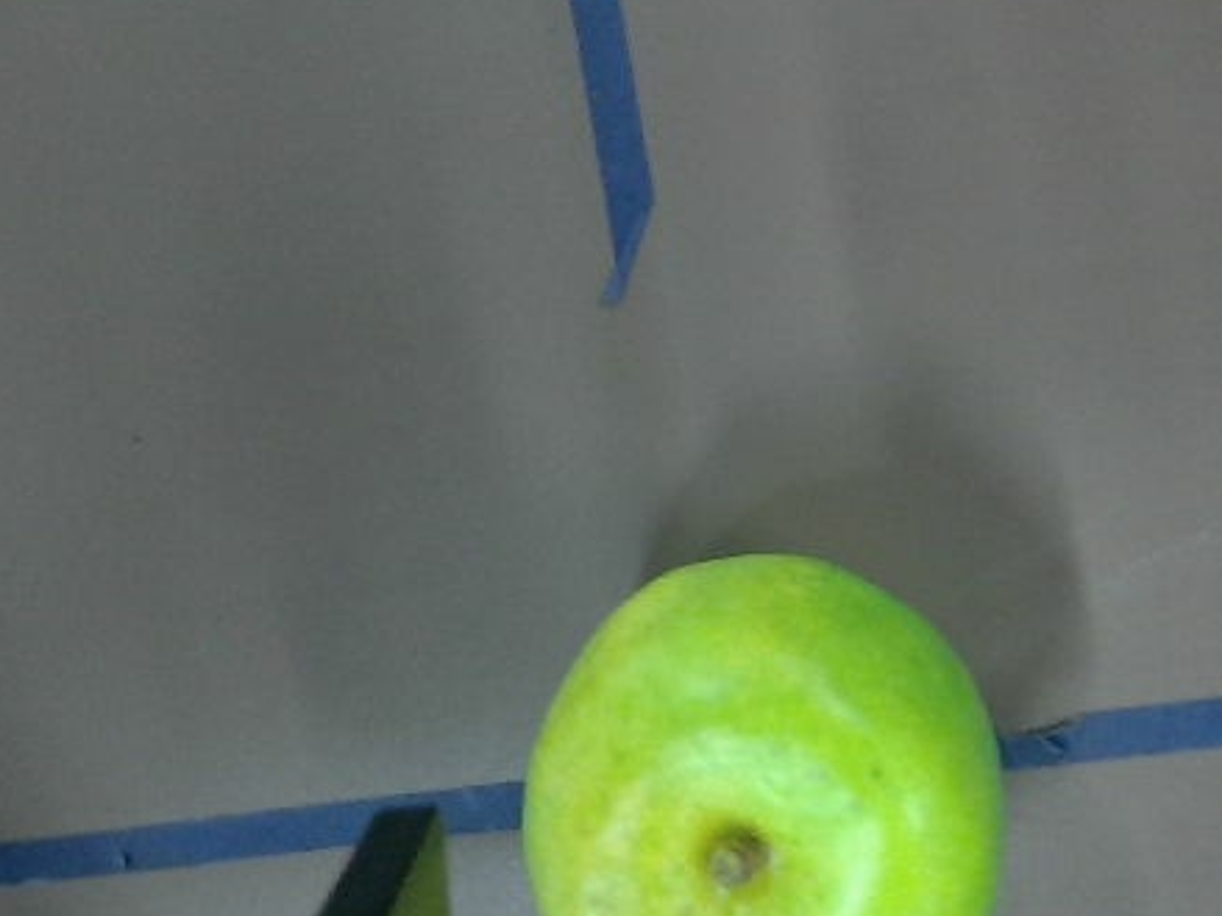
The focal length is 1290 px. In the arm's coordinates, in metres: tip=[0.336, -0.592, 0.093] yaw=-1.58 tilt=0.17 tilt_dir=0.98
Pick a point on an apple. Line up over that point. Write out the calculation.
Apple: at (764, 786)
Going straight down, the gripper lands at: (846, 744)
Offset right in the picture ≈ -0.012 m
Offset up in the picture ≈ -0.006 m
Picture right, in the arm's axes = (cos(yaw), sin(yaw)) = (cos(-1.58), sin(-1.58)) = (-0.009, -1.000)
Picture up, in the arm's axes = (-sin(yaw), cos(yaw)) = (1.000, -0.009)
Move = offset right * picture right + offset up * picture up = -0.012 * (-0.009, -1.000) + (-0.006) * (1.000, -0.009) = (-0.006, 0.012) m
Goal = tip + move = (0.336, -0.592) + (-0.006, 0.012) = (0.330, -0.580) m
Distance to move = sqrt((-0.006)^2 + 0.012^2) = 0.013 m
Lined up to begin with (within 0.02 m)? 0.013 < 0.02, so yes
